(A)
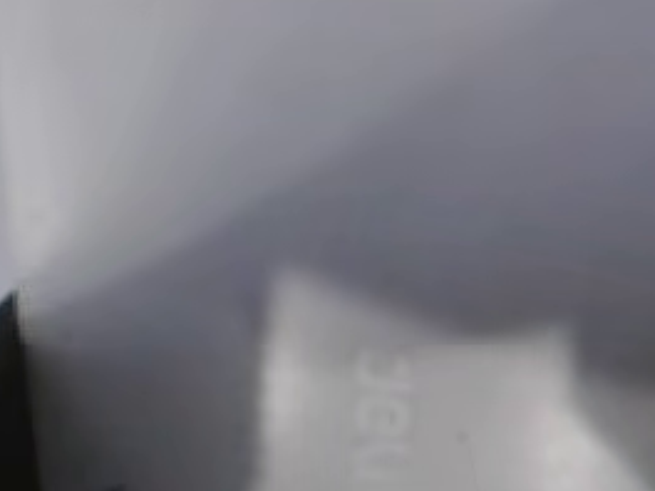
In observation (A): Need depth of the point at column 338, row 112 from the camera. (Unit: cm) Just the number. 10.0
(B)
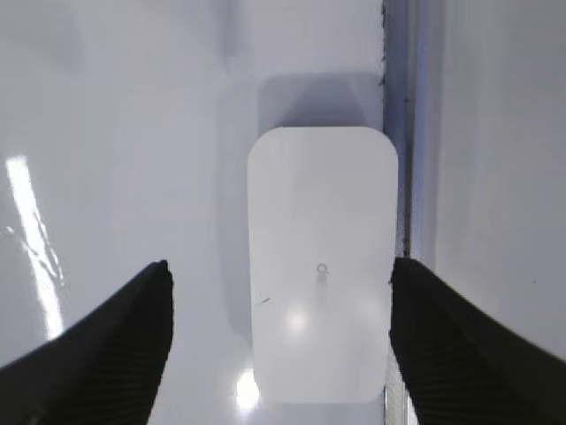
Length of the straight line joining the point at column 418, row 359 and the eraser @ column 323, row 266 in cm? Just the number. 8.5
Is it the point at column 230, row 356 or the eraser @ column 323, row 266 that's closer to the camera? eraser @ column 323, row 266
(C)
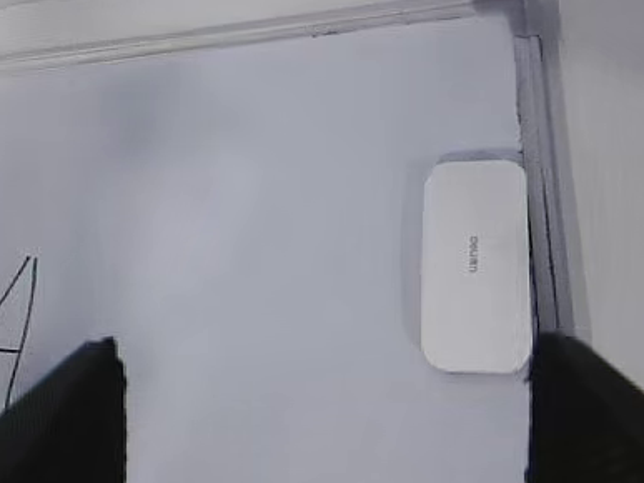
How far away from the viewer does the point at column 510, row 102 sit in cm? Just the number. 54.3
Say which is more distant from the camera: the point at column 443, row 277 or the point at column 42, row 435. point at column 443, row 277
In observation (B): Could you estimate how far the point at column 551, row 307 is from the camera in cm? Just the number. 22.7
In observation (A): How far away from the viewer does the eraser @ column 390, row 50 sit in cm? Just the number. 9.8
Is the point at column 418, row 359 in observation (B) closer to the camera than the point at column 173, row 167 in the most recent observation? Yes.
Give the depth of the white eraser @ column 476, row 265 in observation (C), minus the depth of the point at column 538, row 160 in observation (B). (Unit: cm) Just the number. 26.8
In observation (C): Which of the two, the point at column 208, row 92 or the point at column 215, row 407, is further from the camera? point at column 208, row 92
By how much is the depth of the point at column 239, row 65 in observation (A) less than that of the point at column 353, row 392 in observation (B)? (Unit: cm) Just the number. 10.9
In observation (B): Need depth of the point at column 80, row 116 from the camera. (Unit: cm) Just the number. 19.9
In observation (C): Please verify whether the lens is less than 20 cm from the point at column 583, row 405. Yes.
